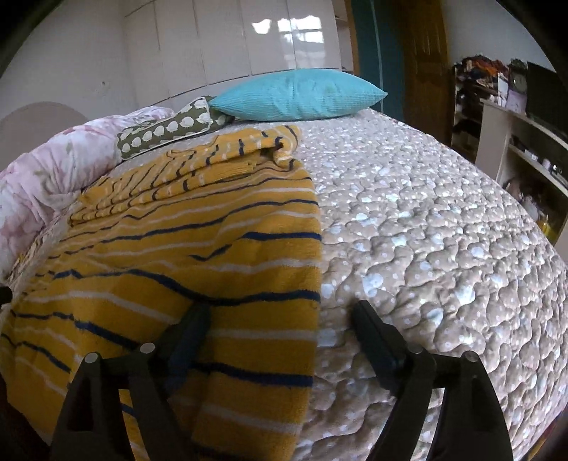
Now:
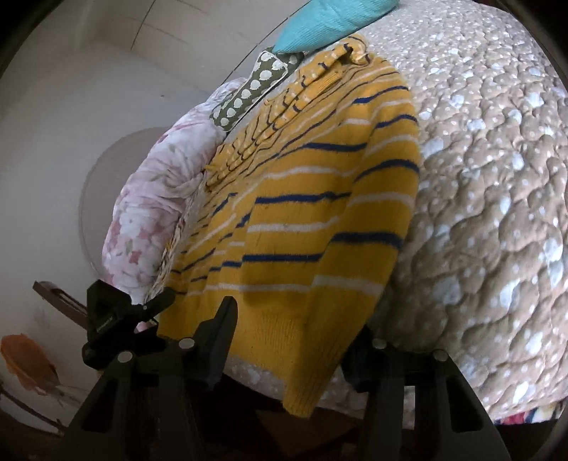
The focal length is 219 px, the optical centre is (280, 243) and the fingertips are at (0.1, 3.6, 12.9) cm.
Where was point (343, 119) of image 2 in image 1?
[226, 246]
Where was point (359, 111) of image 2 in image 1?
[250, 246]
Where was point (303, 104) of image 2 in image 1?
[195, 185]
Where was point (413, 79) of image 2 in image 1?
[331, 218]
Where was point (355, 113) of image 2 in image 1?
[243, 245]
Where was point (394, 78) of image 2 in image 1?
[310, 215]
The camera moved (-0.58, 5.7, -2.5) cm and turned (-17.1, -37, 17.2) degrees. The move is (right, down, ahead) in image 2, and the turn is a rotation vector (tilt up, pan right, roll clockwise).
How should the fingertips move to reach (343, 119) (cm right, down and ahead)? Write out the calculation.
In image 1: (226, 246)
Lens distortion: too large to triangulate
Depth by eye: about 14.8 cm
Right of the camera: about 5.0 cm
Down from the camera: about -9.8 cm
From the fingertips = (right, down, depth) - fingertips = (5.0, -9.8, 14.8) - (0.1, 3.6, 12.9) = (4.9, -13.4, 1.9) cm
Is that point where the fingertips would close? no
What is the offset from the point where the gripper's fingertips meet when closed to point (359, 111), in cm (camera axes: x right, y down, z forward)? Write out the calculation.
In image 1: (250, 246)
Lens distortion: too large to triangulate
Depth by eye: about 13.5 cm
Right of the camera: about 6.0 cm
Down from the camera: about -10.0 cm
From the fingertips = (right, down, depth) - fingertips = (6.0, -10.0, 13.5) - (0.1, 3.6, 12.9) = (5.9, -13.6, 0.6) cm
Is that point where the fingertips would close? no
